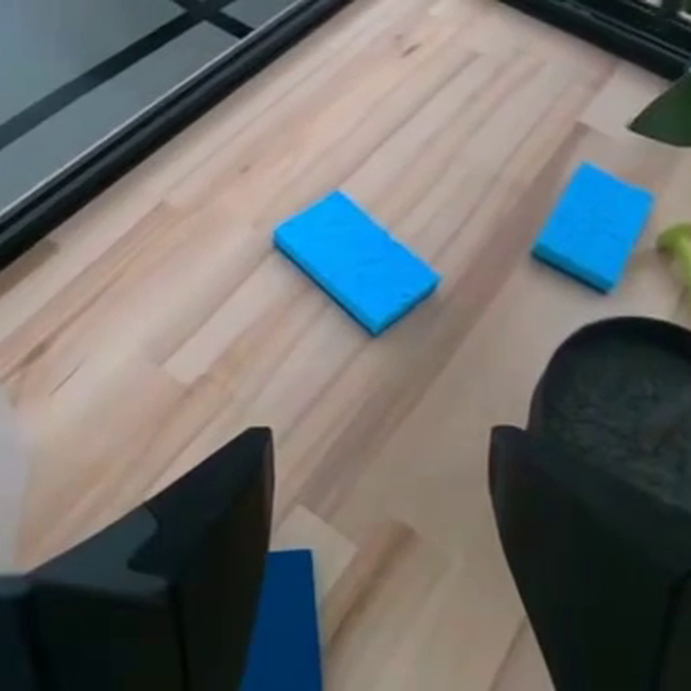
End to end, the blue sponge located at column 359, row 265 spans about 104mm.
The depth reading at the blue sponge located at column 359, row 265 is 421mm.
